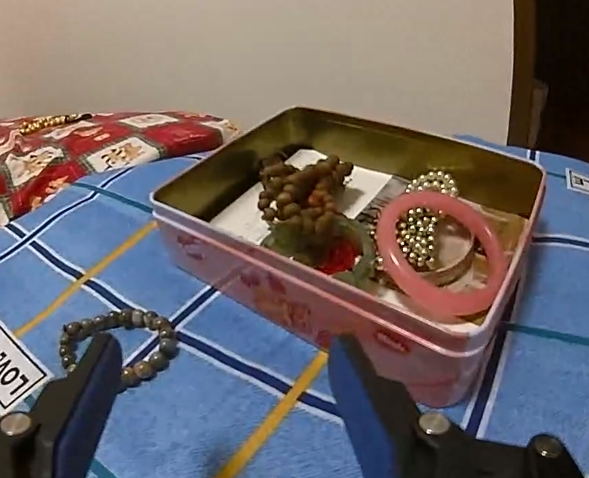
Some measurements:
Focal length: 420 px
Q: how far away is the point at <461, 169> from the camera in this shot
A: I'd say 264 mm.
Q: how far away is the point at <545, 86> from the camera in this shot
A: I'd say 1672 mm.
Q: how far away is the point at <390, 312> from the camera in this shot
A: I'd say 155 mm.
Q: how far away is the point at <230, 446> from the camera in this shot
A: I'd say 156 mm.
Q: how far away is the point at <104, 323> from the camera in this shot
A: I'd say 215 mm.
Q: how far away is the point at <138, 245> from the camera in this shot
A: I'd say 274 mm.
